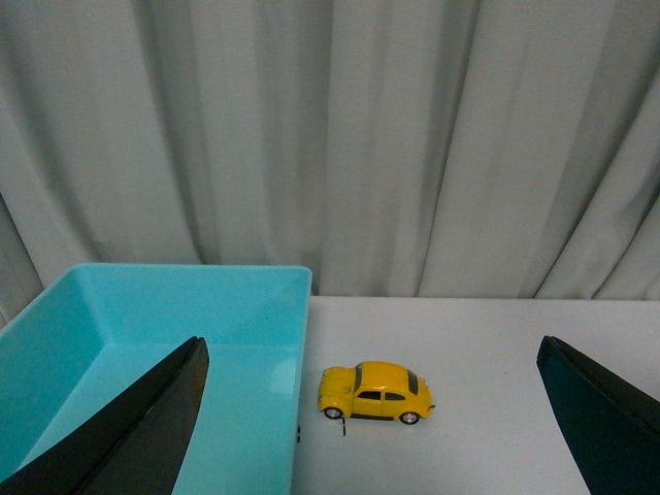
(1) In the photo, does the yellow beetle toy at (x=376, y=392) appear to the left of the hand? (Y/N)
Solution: N
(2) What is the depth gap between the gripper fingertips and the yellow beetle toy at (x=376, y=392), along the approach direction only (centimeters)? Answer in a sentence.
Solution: The yellow beetle toy at (x=376, y=392) is 17.6 cm ahead.
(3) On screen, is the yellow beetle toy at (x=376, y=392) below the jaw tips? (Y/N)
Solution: Y.
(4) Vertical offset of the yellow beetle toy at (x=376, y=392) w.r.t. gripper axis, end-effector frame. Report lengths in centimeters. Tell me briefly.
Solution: Just 21.9 cm down.
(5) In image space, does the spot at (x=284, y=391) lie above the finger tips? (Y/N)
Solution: N.
